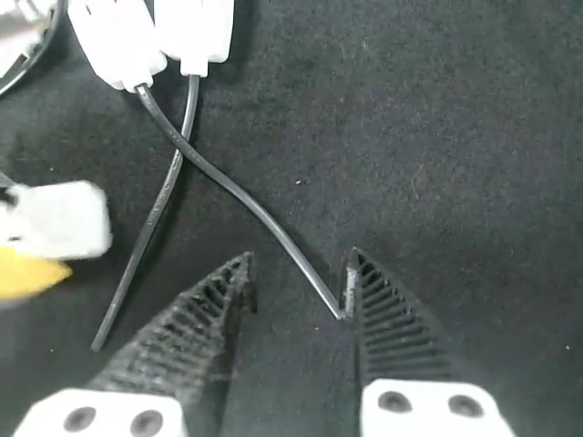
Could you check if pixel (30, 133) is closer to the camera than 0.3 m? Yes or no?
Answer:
yes
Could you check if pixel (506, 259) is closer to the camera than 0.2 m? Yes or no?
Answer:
yes
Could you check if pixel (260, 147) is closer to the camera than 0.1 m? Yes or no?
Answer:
no
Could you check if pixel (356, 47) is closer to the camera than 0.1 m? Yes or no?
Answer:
no
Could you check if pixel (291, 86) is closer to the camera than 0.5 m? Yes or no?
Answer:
yes
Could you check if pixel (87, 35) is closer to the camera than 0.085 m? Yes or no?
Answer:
no
